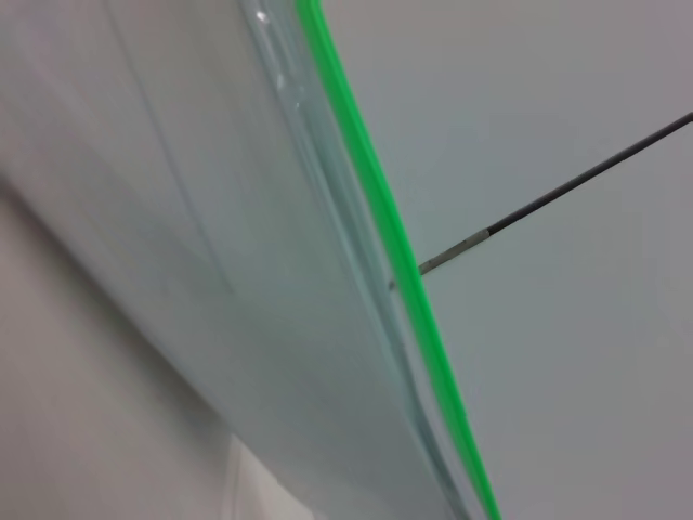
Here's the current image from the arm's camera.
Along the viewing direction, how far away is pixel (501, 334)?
~0.387 m.
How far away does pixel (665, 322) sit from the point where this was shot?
~0.378 m.
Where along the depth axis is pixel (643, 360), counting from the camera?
~0.388 m.
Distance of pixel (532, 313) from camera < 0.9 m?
Yes.
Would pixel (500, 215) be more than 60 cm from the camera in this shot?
No.
